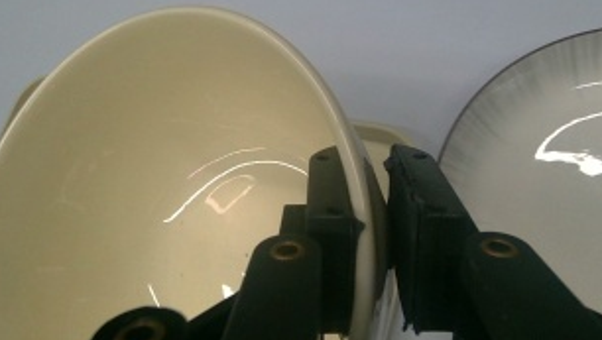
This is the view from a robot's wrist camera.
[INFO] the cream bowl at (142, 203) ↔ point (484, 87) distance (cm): 17.0
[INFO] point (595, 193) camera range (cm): 20.0
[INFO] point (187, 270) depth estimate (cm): 17.9
